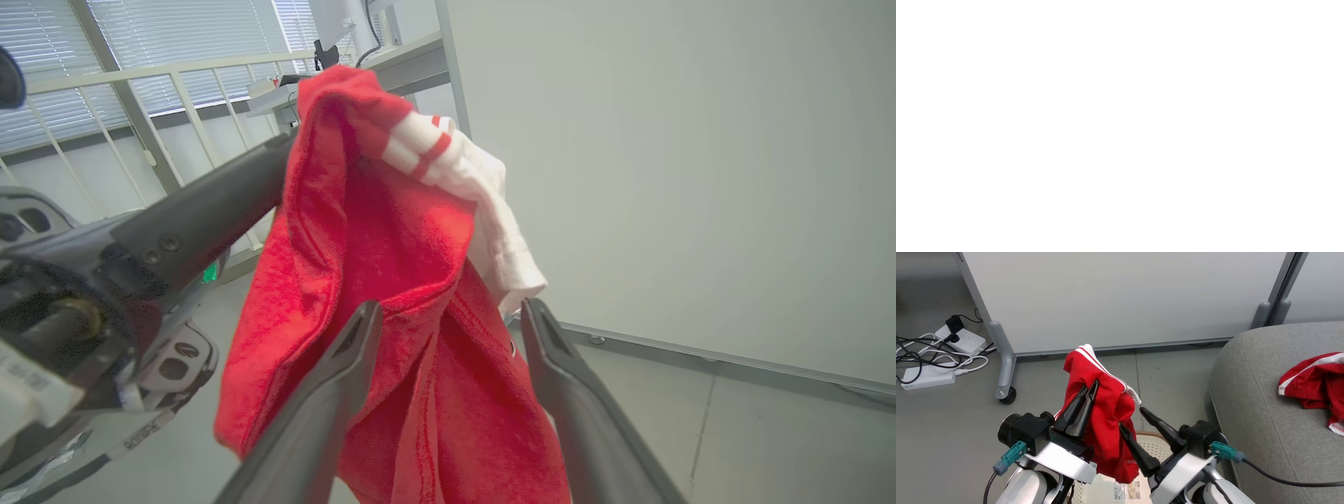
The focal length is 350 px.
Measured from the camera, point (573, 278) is 795 mm away.
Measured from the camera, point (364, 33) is 998 mm away.
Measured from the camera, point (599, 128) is 617 mm away.
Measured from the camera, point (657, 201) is 614 mm away.
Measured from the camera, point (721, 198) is 554 mm away.
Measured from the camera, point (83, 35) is 1207 mm away.
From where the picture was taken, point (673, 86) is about 524 mm away.
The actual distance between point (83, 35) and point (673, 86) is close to 1979 mm.
